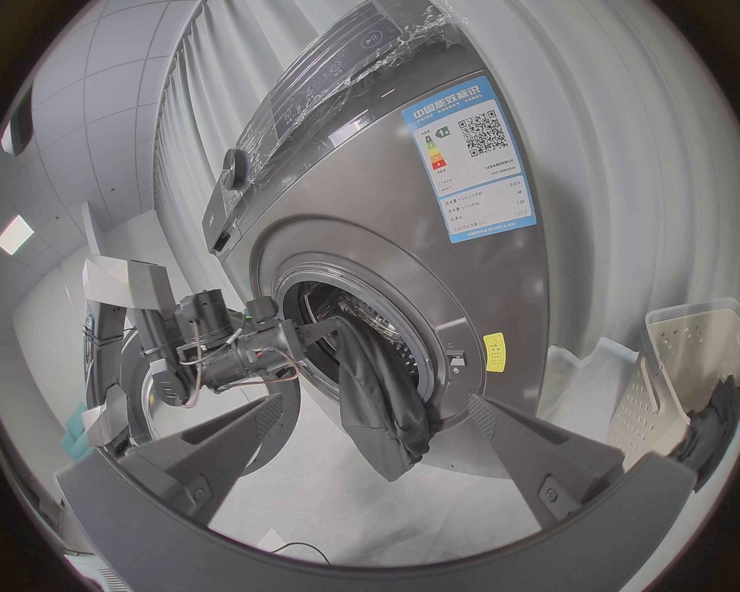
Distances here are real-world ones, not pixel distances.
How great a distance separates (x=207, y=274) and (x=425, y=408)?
8.261ft

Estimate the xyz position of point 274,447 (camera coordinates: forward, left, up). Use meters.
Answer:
(0.381, 0.230, -0.363)

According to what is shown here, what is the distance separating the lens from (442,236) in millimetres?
155

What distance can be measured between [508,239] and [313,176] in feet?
0.605

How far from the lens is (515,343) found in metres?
0.166

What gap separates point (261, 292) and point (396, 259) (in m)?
0.330

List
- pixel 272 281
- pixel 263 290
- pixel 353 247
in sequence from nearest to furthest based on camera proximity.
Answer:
pixel 353 247
pixel 272 281
pixel 263 290

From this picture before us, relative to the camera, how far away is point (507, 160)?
0.332 ft

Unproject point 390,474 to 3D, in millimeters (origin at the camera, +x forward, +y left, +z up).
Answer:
(317, -39, -356)

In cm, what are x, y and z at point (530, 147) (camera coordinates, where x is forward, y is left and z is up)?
(9.2, -10.8, 10.0)

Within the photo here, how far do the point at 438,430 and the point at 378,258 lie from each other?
13.05 inches

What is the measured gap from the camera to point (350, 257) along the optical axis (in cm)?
22.4

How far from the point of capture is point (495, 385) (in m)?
0.203

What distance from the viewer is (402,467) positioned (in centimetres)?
29.9

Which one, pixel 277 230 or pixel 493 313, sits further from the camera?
pixel 277 230

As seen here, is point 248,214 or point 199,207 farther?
point 199,207

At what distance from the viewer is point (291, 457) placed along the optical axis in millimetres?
645

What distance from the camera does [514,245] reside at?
0.128 m

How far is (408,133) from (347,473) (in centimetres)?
81.8

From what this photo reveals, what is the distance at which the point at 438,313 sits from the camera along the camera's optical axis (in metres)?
0.203

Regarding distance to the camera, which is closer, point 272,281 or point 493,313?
point 493,313

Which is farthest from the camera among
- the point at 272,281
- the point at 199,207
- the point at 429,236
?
the point at 199,207

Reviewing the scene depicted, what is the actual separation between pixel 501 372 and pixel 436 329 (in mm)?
91
